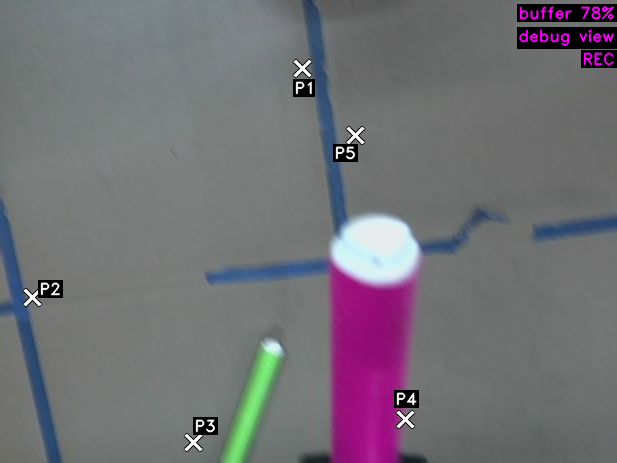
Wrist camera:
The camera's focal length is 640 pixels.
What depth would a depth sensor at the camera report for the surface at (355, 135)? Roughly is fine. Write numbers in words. Four hundred fifty-one millimetres
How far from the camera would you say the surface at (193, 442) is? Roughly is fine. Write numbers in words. Four hundred seventy-eight millimetres
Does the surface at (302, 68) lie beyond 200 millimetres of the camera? Yes
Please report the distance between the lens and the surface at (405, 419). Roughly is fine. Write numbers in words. Four hundred seventy-three millimetres
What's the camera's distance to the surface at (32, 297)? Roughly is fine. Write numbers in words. Four hundred sixty-seven millimetres
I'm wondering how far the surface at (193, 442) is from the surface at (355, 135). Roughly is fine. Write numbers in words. Two hundred fifty-eight millimetres
